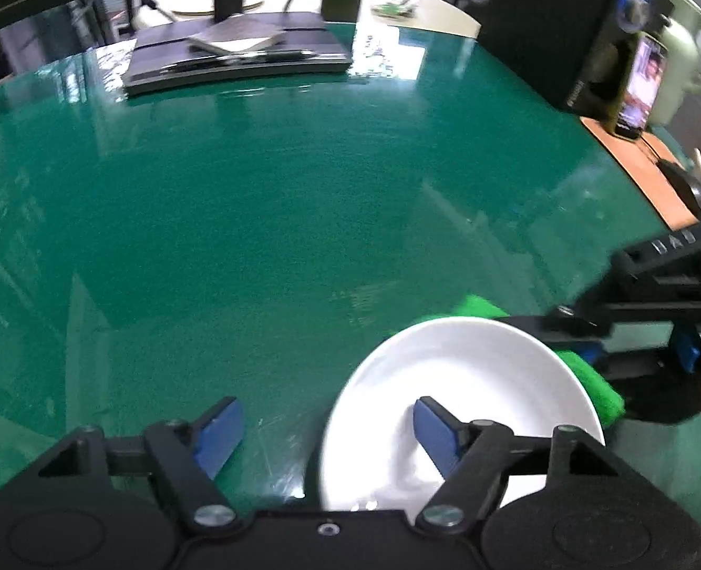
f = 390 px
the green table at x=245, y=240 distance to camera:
8.6 in
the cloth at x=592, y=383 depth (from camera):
5.9 in
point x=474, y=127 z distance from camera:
13.2 in
